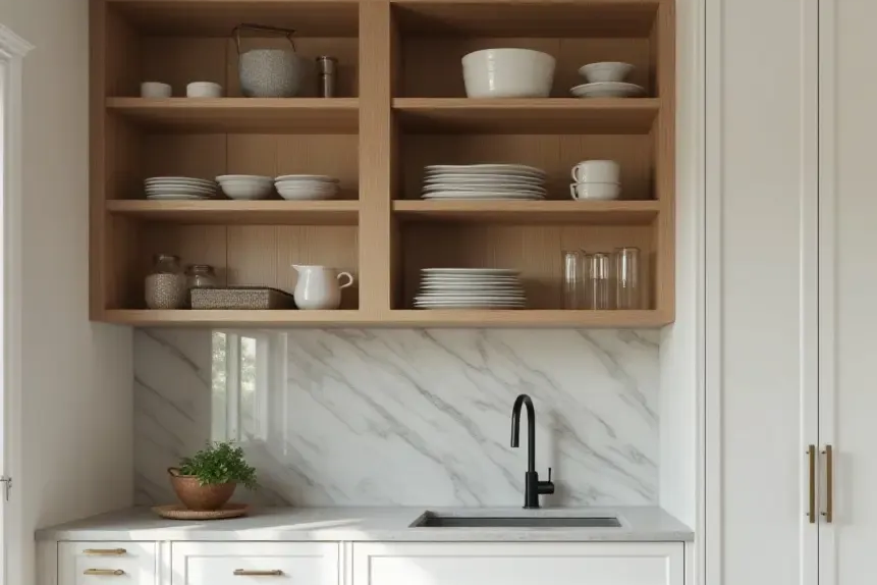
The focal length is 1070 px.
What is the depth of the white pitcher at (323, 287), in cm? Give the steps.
Edge pixels: (295, 284), (352, 284)
True size ≈ 16.9 cm
Size in pixels = 352 - 295 = 57 px
Distance = focal length * true size / size in pixels = 1070 * 16.9 / 57 = 317.2 cm
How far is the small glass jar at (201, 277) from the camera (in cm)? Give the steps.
Edge pixels: (187, 279), (219, 279)
True size ≈ 9.7 cm
Size in pixels = 219 - 187 = 32 px
Distance = focal length * true size / size in pixels = 1070 * 9.7 / 32 = 324.3 cm
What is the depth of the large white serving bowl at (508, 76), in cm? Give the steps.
Edge pixels: (462, 70), (555, 70)
True size ≈ 26.7 cm
Size in pixels = 555 - 462 = 93 px
Distance = focal length * true size / size in pixels = 1070 * 26.7 / 93 = 307.2 cm
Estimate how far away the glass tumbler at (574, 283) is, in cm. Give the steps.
Edge pixels: (573, 250), (573, 309)
True size ≈ 17.9 cm
Size in pixels = 309 - 250 = 59 px
Distance = focal length * true size / size in pixels = 1070 * 17.9 / 59 = 324.6 cm
